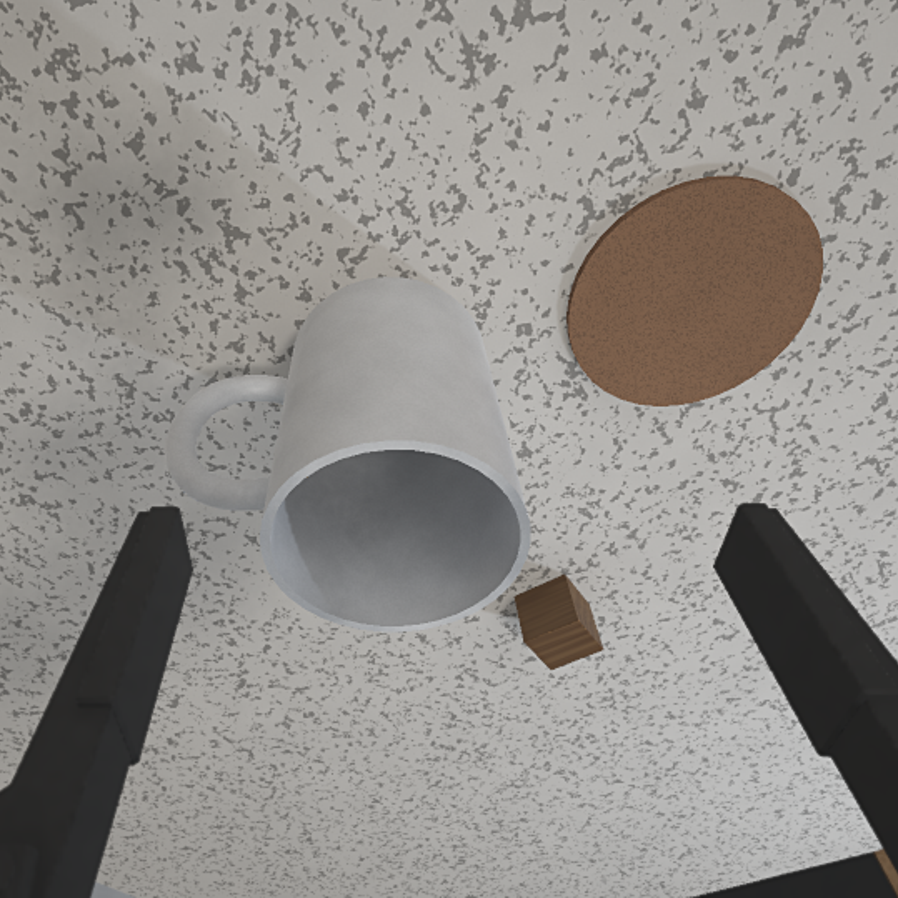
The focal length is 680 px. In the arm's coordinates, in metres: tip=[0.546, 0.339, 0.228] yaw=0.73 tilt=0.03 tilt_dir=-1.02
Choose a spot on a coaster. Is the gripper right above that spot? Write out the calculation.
Coaster: at (693, 290)
Spot straight below the gripper: (414, 221)
Error right in the image ≈ 0.105 m
Error up in the image ≈ -0.025 m
Image right, in the arm's axes = (cos(yaw), sin(yaw)) = (cos(0.73), sin(0.73)) = (0.745, 0.667)
Image up, in the arm's axes = (-sin(yaw), cos(yaw)) = (-0.667, 0.745)
Move = error right * image right + error up * image up = 0.105 * (0.745, 0.667) + (-0.025) * (-0.667, 0.745) = (0.095, 0.051) m
New position = tip + move = (0.546, 0.339) + (0.095, 0.051) = (0.641, 0.390) m
Distance to move = sqrt(0.095^2 + 0.051^2) = 0.108 m
Lined up (within 0.02 m)? 0.108 >= 0.02, so no
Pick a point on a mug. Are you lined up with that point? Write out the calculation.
Mug: at (382, 505)
Spot straight below the gripper: (414, 221)
Error right in the image ≈ -0.012 m
Error up in the image ≈ -0.097 m
Image right, in the arm's axes = (cos(yaw), sin(yaw)) = (cos(0.73), sin(0.73)) = (0.745, 0.667)
Image up, in the arm's axes = (-sin(yaw), cos(yaw)) = (-0.667, 0.745)
Move = error right * image right + error up * image up = -0.012 * (0.745, 0.667) + (-0.097) * (-0.667, 0.745) = (0.056, -0.080) m
New position = tip + move = (0.546, 0.339) + (0.056, -0.080) = (0.602, 0.259) m
Distance to move = sqrt(0.056^2 + (-0.080)^2) = 0.098 m
Lined up (within 0.02 m)? 0.098 >= 0.02, so no
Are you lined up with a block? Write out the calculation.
Block: at (557, 623)
Spot straight below the gripper: (414, 221)
Error right in the image ≈ 0.077 m
Error up in the image ≈ -0.193 m
Image right, in the arm's axes = (cos(yaw), sin(yaw)) = (cos(0.73), sin(0.73)) = (0.745, 0.667)
Image up, in the arm's axes = (-sin(yaw), cos(yaw)) = (-0.667, 0.745)
Move = error right * image right + error up * image up = 0.077 * (0.745, 0.667) + (-0.193) * (-0.667, 0.745) = (0.186, -0.092) m
New position = tip + move = (0.546, 0.339) + (0.186, -0.092) = (0.732, 0.247) m
Distance to move = sqrt(0.186^2 + (-0.092)^2) = 0.208 m
Lined up (within 0.02 m)? 0.208 >= 0.02, so no
